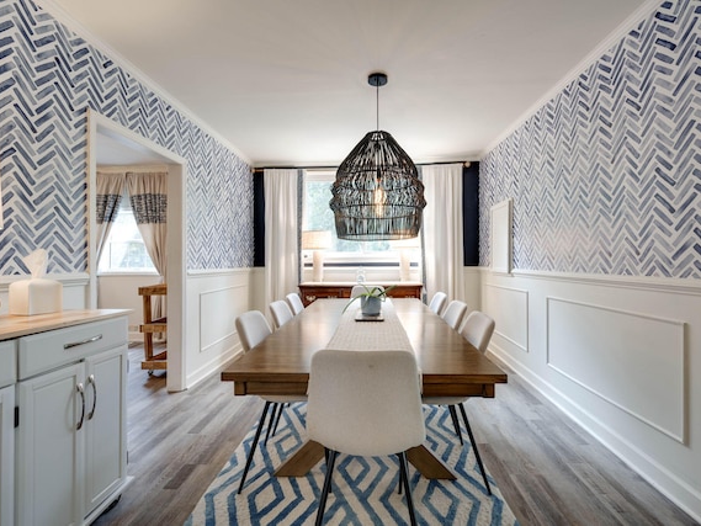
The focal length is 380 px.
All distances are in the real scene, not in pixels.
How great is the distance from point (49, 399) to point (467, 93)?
3.15m

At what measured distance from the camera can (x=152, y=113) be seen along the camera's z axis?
2898 millimetres

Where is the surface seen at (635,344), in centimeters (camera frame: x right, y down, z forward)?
(156, 44, 205)

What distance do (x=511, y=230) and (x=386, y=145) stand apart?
203 centimetres

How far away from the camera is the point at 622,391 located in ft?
7.03

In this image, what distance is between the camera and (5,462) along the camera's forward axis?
4.01 feet

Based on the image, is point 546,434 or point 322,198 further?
point 322,198

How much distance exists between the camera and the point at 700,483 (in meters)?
1.63

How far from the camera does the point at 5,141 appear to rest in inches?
69.5

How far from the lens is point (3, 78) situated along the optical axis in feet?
5.76

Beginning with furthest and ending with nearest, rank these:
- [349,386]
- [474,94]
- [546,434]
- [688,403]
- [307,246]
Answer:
[307,246] > [474,94] > [546,434] > [688,403] > [349,386]

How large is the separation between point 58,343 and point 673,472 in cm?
273

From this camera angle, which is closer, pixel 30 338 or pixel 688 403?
pixel 30 338

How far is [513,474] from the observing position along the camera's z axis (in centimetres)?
195

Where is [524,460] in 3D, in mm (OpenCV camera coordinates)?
(963, 1092, 2091)

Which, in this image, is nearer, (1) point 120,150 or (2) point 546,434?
(2) point 546,434

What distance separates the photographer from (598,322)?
7.76 ft

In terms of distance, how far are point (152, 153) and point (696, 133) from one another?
331cm

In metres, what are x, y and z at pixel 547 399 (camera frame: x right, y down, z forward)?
(1.56, 1.08, 2.98)

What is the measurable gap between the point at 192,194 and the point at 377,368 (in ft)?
9.56

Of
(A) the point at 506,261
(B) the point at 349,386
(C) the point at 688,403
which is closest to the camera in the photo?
(B) the point at 349,386

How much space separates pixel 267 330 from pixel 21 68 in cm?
178

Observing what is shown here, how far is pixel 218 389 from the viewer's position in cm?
332
